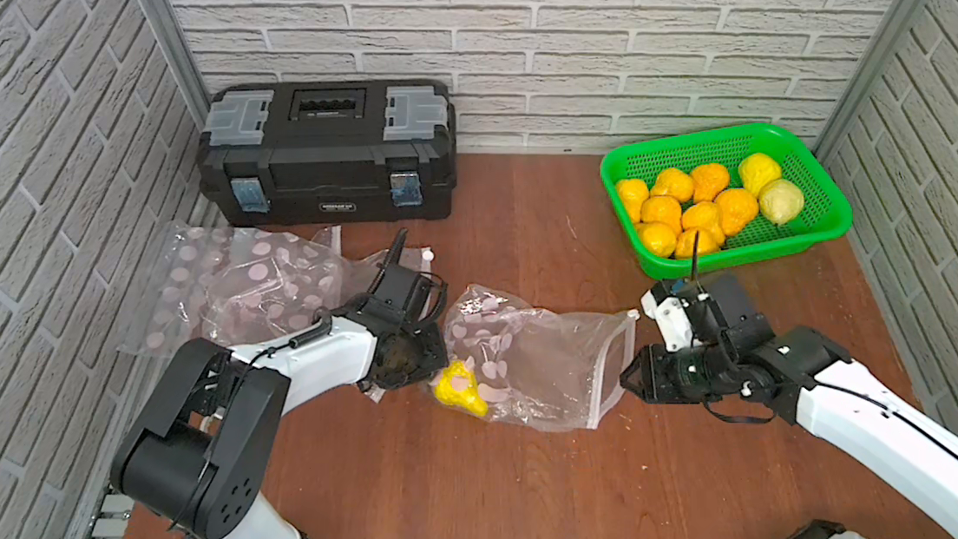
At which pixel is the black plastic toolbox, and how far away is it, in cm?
(333, 150), 99.2 cm
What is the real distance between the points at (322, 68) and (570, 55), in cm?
44.3
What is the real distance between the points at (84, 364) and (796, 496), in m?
0.976
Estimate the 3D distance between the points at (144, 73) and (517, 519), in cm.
87.2
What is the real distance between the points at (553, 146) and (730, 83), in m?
0.347
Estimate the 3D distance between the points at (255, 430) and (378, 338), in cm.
21.5
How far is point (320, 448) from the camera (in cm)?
86.6
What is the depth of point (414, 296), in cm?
77.7
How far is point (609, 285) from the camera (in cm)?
104.1
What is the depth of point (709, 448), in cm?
87.6
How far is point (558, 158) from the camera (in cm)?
121.8
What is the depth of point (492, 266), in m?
1.065
